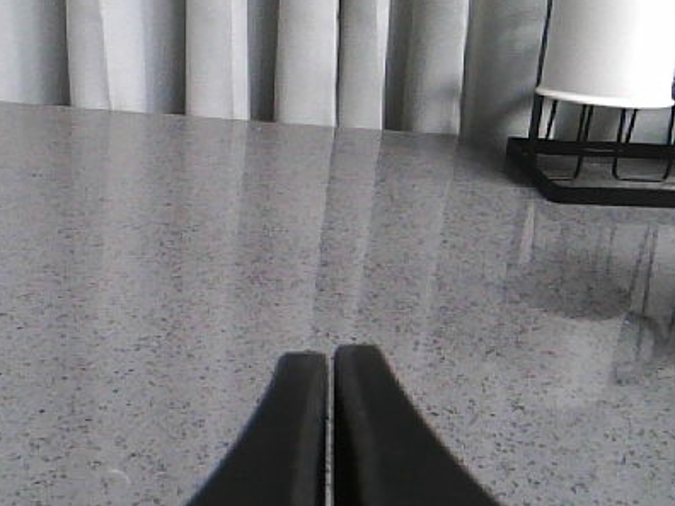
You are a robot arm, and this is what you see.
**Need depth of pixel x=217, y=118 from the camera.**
Looks like 30.6in.

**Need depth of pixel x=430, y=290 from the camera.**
Looks like 18.2in.

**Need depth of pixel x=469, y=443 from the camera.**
Looks like 13.1in.

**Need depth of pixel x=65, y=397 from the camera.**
Looks like 13.4in.

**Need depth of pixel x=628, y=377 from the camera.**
Looks like 15.3in.

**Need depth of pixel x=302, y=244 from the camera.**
Looks like 20.1in.

